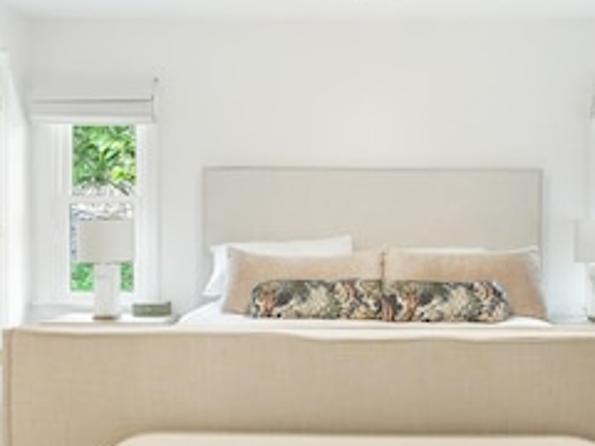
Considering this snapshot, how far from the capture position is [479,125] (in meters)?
4.77

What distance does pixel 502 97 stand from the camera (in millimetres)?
4764

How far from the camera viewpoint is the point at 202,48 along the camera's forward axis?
5.00 m

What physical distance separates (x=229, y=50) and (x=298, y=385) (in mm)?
3221

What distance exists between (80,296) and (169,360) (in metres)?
2.99

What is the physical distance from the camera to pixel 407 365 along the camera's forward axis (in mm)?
2148

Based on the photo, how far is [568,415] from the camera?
2079 millimetres

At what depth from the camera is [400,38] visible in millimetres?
4854

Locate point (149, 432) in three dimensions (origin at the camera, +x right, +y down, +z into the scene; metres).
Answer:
(-0.41, 0.59, 2.18)

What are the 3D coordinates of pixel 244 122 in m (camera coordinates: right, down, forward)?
(-0.32, -0.62, 4.94)

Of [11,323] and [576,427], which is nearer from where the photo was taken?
[576,427]

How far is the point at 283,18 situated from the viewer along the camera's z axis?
16.0ft

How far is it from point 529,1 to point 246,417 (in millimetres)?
3187

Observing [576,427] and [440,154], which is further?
[440,154]

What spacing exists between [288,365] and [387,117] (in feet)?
9.56

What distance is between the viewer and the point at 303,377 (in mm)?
2178

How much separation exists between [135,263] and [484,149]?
231cm

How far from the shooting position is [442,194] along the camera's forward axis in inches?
185

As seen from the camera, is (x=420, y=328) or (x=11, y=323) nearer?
(x=420, y=328)

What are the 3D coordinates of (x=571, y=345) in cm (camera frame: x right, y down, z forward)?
(78, 35, 209)

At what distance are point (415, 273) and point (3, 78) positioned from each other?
104 inches
